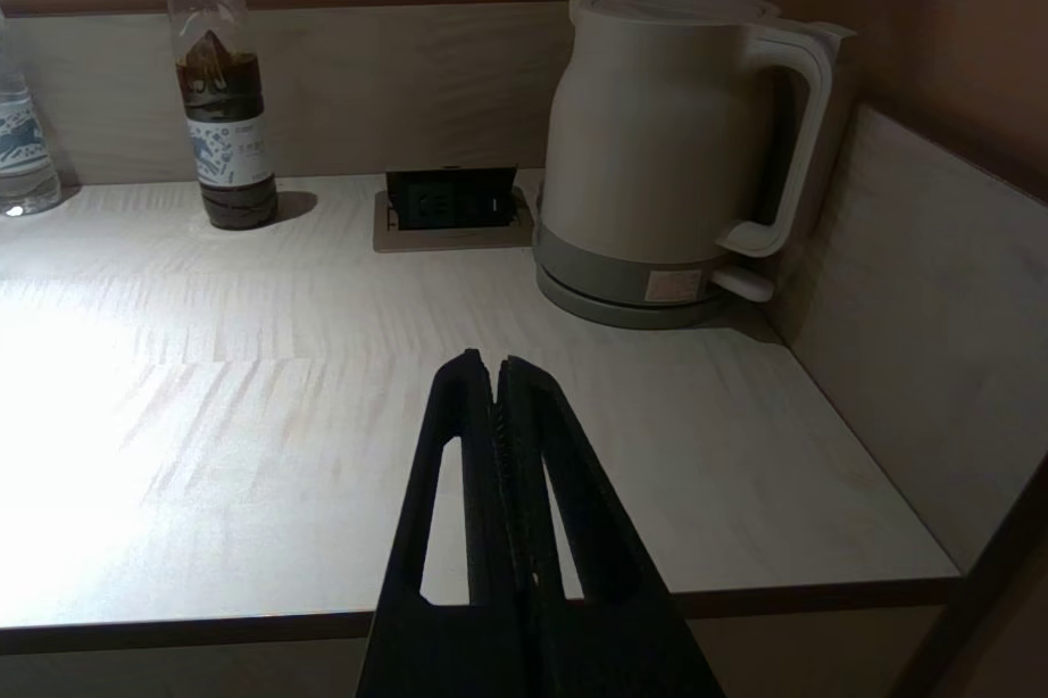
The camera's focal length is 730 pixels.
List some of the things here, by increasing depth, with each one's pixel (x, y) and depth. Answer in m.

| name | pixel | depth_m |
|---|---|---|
| beige electric kettle | [660, 118] | 0.423 |
| bottle with brown liquid | [217, 72] | 0.560 |
| black pop-up power socket | [446, 198] | 0.636 |

